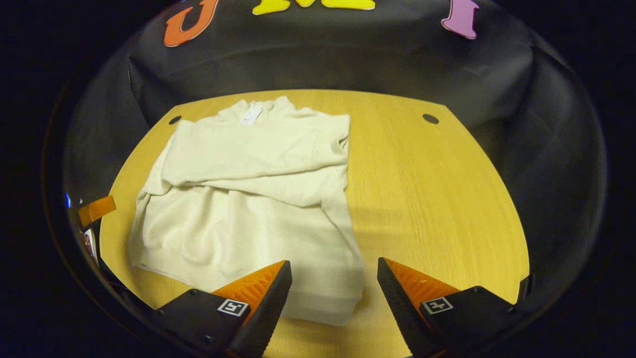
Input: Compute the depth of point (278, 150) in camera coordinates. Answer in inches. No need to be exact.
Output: about 13in
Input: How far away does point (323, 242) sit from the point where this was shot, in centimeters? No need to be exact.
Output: about 22cm
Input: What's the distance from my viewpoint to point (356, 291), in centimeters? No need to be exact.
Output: about 18cm
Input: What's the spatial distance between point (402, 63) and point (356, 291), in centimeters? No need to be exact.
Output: about 69cm
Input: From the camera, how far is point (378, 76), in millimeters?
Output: about 504mm
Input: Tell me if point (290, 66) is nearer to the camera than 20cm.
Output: no
